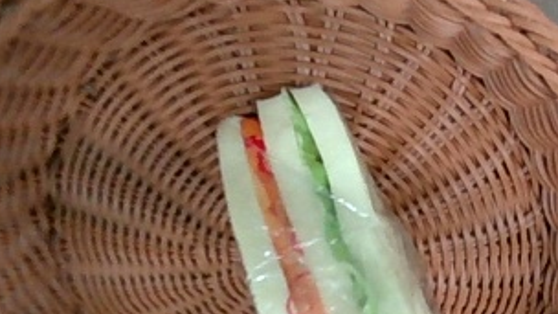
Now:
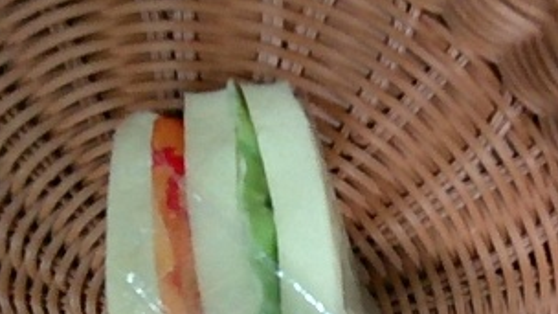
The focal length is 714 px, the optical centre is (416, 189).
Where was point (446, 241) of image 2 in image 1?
[437, 170]
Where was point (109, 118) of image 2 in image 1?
[208, 125]
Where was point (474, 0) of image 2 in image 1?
[423, 16]
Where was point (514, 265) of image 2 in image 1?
[485, 179]
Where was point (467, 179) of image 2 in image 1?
[442, 127]
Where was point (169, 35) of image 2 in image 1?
[239, 66]
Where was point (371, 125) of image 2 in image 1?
[375, 102]
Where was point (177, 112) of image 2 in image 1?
[253, 114]
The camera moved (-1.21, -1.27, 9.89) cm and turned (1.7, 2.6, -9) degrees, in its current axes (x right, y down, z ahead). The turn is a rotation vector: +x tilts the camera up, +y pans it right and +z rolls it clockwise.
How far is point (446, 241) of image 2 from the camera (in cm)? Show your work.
In image 1: (437, 170)
Lens distortion: small
Without the rotation = (437, 170) rotated by (-1.7, -2.6, 9) degrees = (406, 192)
Disparity in y = 192 - 241 = -49 px
Pixels from centre = 192 - 189 = 3 px
Depth = (focal length · move down - pixels from centre · move ahead) / disparity = (714 · (-1.27) - 3 · 9.89) / (-49) = (-906.78 - 29.67) / (-49) = -936.45 / (-49) = 19.1 cm
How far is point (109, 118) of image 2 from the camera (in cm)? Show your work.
In image 1: (208, 125)
Lens distortion: small
Without the rotation = (208, 125) rotated by (-1.7, -2.6, 9) degrees = (184, 111)
Disparity in x = 184 - 109 = 75 px
Pixels from centre = 184 - 416 = -232 px
Depth = (focal length · move right - pixels from centre · move ahead) / disparity = (714 · (-1.21) - (-232) · 9.89) / 75 = (-863.94 - (-2294.48)) / 75 = 1430.54 / 75 = 19.1 cm
